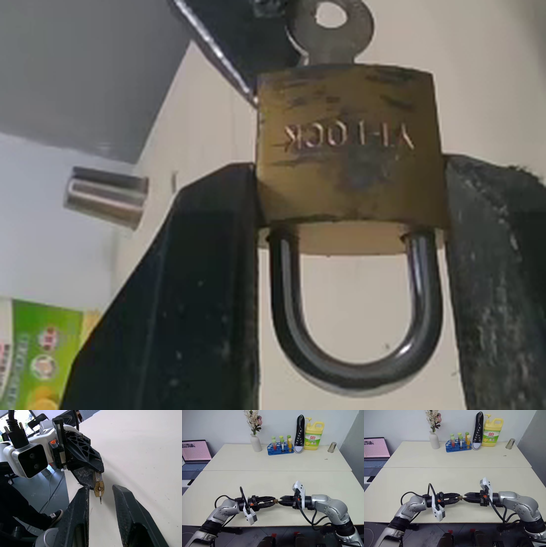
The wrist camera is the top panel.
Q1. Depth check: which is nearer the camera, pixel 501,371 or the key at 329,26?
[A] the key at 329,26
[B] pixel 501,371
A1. B

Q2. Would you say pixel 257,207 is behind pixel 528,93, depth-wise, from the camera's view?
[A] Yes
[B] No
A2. B

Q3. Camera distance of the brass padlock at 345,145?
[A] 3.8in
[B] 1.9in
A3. A

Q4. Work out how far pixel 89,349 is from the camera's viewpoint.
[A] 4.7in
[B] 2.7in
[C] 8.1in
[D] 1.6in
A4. B

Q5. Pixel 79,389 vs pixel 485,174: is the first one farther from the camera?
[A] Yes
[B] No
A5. B

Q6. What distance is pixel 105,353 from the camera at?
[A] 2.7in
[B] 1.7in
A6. A

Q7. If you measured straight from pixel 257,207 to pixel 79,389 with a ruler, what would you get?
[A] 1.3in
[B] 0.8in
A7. A

